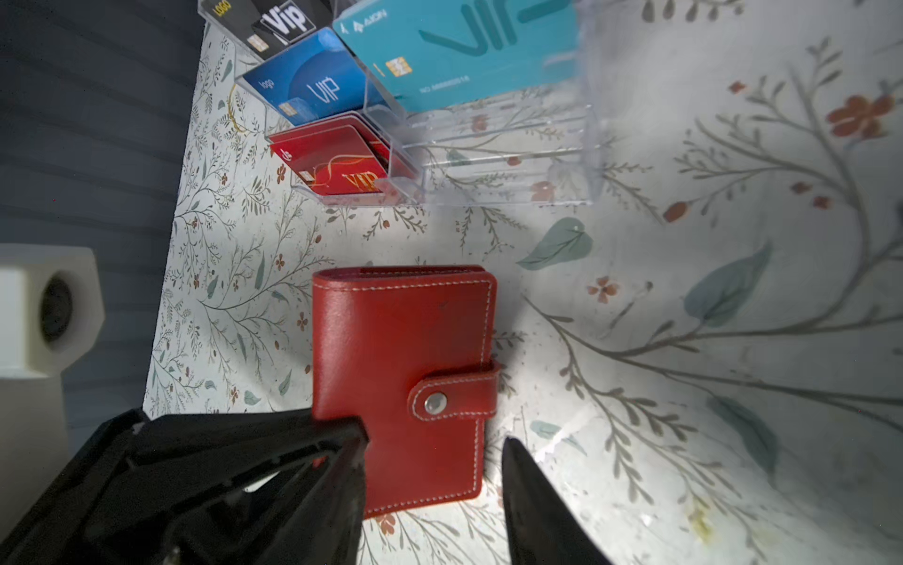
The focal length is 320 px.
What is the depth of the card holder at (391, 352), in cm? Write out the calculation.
Real size ≈ 7.4 cm
Opposite edges: (313, 392), (496, 391)
Apparent size = √((496 − 313)² + (392 − 391)²) = 183 px
Depth = focal length × real size ÷ apparent size = 320 × 7.4 ÷ 183 = 12.9 cm
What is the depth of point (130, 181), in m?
0.465
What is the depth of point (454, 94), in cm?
15.1
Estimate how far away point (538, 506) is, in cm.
7.0
